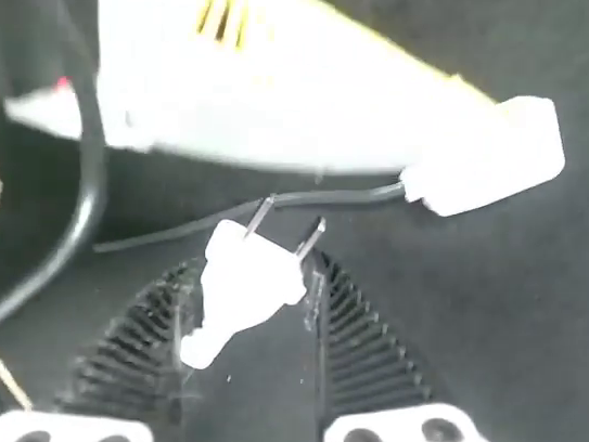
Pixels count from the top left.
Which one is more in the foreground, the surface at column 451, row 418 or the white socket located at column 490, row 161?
surface at column 451, row 418
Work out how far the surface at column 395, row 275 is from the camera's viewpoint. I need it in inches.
8.5
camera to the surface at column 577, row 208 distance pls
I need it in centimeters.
21.3
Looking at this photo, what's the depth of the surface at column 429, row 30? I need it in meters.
0.187
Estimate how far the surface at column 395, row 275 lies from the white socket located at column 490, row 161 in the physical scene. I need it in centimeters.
6.3
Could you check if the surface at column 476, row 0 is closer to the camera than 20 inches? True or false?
true
